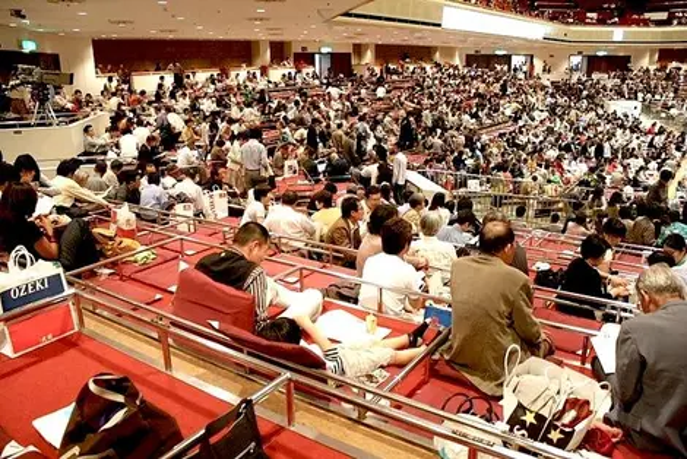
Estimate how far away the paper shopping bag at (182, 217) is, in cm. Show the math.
Opposite edges: (183, 202), (184, 232)
Actual size ≈ 36.0 cm
Size in pixels = √((184 - 183)² + (232 - 202)²) = 30 px
Focal length ≈ 550 px
Distance = focal length · actual size / size in pixels = 550 · 36.0 / 30 = 660.0 cm
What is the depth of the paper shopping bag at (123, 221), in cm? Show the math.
Opposite edges: (124, 203), (127, 237)
Actual size ≈ 36.8 cm
Size in pixels = √((127 - 124)² + (237 - 203)²) = 34 px
Distance = focal length · actual size / size in pixels = 550 · 36.8 / 34 = 595.3 cm
